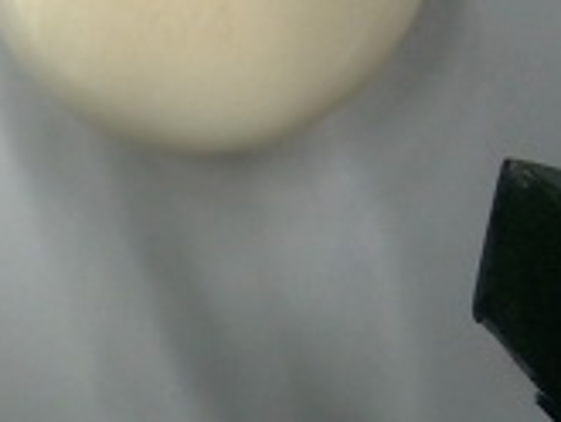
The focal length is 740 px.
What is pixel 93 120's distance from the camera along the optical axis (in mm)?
102

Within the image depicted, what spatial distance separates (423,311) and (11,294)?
0.081 metres

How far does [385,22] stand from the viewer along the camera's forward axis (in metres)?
0.102

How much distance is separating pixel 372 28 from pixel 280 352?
0.074m

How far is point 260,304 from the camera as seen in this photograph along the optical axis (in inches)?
5.88

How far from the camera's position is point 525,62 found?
14.4cm

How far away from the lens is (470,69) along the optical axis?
5.62 inches

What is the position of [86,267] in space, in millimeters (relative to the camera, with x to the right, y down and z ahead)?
(-38, 11, 143)

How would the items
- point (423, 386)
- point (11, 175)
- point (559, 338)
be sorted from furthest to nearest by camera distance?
point (423, 386) > point (11, 175) > point (559, 338)

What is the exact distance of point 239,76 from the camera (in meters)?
0.100

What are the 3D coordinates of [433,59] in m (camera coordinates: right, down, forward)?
(0.027, -0.028, 0.141)

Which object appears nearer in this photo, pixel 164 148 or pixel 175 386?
pixel 164 148

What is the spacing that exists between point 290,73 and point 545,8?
2.48 inches

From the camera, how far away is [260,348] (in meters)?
0.152

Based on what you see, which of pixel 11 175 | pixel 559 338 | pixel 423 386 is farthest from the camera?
pixel 423 386

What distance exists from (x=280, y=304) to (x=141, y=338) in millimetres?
28

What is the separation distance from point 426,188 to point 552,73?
0.030 m

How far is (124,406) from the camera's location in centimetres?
15.1

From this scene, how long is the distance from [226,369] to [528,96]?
3.01 inches

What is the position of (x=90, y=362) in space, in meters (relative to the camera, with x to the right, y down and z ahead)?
(-0.039, 0.031, 0.148)

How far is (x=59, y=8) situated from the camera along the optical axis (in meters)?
0.095

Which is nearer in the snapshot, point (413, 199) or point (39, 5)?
point (39, 5)

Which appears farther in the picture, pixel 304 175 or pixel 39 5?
pixel 304 175
